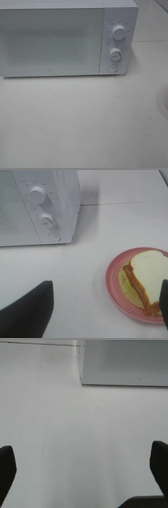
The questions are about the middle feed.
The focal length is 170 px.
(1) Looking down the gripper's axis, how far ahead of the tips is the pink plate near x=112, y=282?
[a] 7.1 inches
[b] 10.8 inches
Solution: b
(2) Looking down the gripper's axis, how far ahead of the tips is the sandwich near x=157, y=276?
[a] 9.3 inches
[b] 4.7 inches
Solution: a
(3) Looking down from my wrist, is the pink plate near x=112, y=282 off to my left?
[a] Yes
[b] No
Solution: b
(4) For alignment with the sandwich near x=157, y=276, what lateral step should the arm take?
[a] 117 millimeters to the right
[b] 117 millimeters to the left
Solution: a
